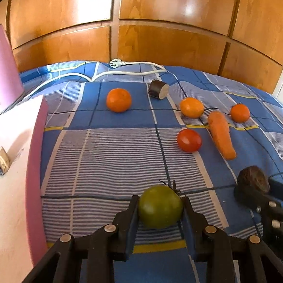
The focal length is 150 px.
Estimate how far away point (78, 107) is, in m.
0.217
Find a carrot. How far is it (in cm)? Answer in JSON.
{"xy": [221, 135], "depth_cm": 18.4}
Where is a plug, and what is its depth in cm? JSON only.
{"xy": [116, 63], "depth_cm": 36.7}
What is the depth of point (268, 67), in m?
0.443
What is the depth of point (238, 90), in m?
0.382
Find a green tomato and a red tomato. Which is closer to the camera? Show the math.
Green tomato: pixel (161, 205), depth: about 9.9 cm
Red tomato: pixel (189, 140), depth: about 16.7 cm
Comparison: 9.9 < 16.7
Answer: green tomato
